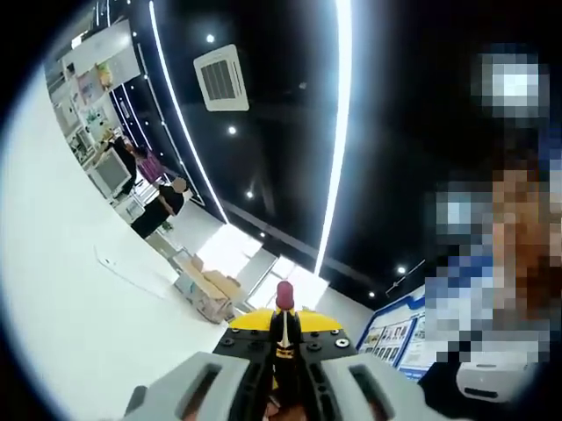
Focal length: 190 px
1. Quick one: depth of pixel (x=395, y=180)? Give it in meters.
Approx. 2.082 m
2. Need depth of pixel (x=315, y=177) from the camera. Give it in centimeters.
Approx. 284.1 cm
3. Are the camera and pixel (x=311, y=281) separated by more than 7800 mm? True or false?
False
